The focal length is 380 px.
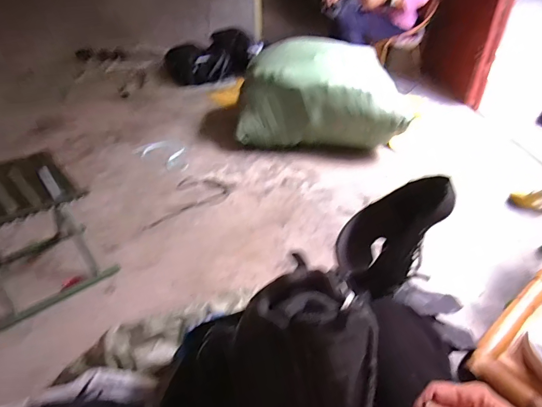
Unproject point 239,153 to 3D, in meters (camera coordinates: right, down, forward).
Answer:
(-0.133, -0.228, 1.804)

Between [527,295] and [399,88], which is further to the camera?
[399,88]

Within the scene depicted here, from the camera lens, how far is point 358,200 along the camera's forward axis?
1.535 metres

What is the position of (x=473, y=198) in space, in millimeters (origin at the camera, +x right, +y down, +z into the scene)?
(869, -22, 1531)

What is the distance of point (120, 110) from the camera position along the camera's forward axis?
231.4 cm

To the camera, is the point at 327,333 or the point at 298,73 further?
the point at 298,73

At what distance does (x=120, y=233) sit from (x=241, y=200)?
1.363ft

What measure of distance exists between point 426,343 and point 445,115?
2.159 m

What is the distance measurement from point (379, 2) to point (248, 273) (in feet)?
5.597

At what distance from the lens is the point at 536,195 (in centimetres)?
140.3

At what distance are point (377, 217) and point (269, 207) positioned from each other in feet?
2.594

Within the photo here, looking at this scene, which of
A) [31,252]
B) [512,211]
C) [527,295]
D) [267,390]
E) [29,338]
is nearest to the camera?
[267,390]

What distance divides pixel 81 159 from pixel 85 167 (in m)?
0.089

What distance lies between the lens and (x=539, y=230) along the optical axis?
1.390m

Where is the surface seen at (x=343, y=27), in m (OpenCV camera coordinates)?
(0.439, -1.049, 2.263)

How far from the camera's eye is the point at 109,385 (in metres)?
0.843

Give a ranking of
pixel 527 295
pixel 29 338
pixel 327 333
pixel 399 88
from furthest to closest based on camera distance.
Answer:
pixel 399 88
pixel 29 338
pixel 527 295
pixel 327 333

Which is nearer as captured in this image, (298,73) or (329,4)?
(298,73)

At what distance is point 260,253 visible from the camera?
4.050 feet

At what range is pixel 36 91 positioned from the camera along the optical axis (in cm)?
225.3

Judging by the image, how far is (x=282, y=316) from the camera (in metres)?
0.358

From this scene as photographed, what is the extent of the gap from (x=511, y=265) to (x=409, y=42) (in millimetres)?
1831

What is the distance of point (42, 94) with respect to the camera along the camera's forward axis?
7.483 feet
